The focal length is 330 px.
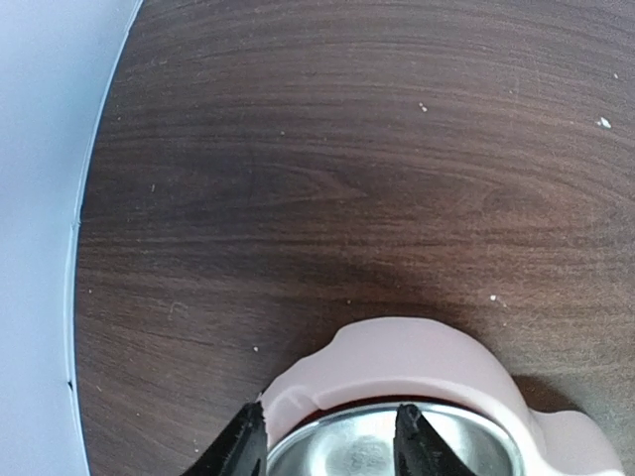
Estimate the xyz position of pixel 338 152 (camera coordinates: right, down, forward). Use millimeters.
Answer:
(7, -52, 177)

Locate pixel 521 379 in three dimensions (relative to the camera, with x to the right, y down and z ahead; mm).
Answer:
(107, 72, 153)

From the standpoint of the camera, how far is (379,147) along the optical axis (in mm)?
174

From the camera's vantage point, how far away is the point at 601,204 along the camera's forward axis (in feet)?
0.498

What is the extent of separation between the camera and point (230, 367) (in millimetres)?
177

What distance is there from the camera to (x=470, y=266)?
0.532ft

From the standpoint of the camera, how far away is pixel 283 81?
18.5 cm

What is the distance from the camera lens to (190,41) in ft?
0.655

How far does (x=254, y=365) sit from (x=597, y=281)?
204mm

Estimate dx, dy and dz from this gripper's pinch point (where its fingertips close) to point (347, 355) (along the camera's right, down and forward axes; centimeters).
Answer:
(0.8, -0.8, 4.2)

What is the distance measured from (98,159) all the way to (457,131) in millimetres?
244

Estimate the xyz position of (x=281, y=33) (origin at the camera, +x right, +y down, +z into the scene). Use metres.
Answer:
(-0.030, -0.142, 0.189)

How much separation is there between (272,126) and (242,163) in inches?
1.08

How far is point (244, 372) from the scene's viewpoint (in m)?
0.175

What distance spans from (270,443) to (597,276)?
193mm

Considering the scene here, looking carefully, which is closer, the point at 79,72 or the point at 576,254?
the point at 576,254

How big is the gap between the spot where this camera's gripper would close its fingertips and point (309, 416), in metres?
0.029

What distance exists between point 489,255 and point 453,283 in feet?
0.080

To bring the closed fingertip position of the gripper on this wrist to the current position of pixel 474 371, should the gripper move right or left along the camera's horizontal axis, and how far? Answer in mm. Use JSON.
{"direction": "right", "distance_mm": 60}

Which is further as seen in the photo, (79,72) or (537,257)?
(79,72)

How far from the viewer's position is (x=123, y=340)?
18.9 centimetres

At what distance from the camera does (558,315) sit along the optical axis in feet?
0.499

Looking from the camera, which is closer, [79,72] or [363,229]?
[363,229]

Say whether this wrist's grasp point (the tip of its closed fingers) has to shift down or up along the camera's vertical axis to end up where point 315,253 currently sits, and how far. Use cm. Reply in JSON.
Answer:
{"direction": "up", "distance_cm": 5.0}

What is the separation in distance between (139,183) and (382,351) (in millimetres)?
181
